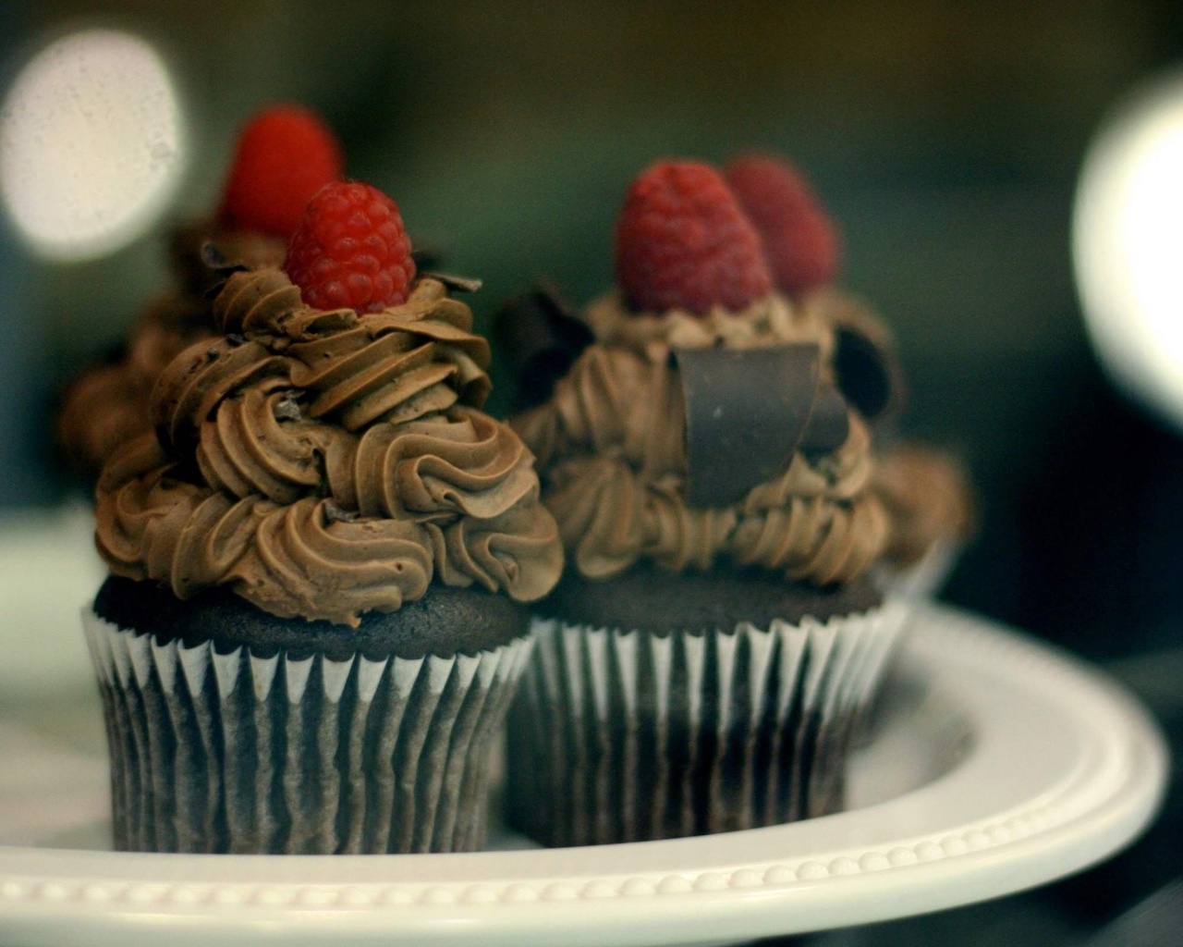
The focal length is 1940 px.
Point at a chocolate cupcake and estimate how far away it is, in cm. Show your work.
Pixel: (698, 546)
Opposite edges: (684, 835), (713, 172)
Apparent size = sqrt((713 - 684)^2 + (835 - 172)^2) = 664 px
Physical size ≈ 10.9 cm
Distance from the camera = focal length * physical size / apparent size = 1940 * 10.9 / 664 = 31.8 cm
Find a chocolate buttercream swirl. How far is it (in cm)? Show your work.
Pixel: (329, 461)
Opposite edges: (113, 459), (531, 469)
Apparent size = sqrt((531 - 113)^2 + (469 - 459)^2) = 418 px
Physical size ≈ 6.2 cm
Distance from the camera = focal length * physical size / apparent size = 1940 * 6.2 / 418 = 28.8 cm
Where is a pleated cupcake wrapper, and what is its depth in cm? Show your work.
Pixel: (296, 744)
Opposite edges: (108, 741), (491, 752)
Apparent size = sqrt((491 - 108)^2 + (752 - 741)^2) = 383 px
Physical size ≈ 5.8 cm
Distance from the camera = focal length * physical size / apparent size = 1940 * 5.8 / 383 = 29.4 cm
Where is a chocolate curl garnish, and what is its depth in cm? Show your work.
Pixel: (752, 415)
Opposite edges: (687, 461), (820, 371)
Apparent size = sqrt((820 - 687)^2 + (461 - 371)^2) = 161 px
Physical size ≈ 2.6 cm
Distance from the camera = focal length * physical size / apparent size = 1940 * 2.6 / 161 = 31.3 cm
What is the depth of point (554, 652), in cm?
31.8
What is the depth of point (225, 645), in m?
0.283
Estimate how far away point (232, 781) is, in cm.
29.1
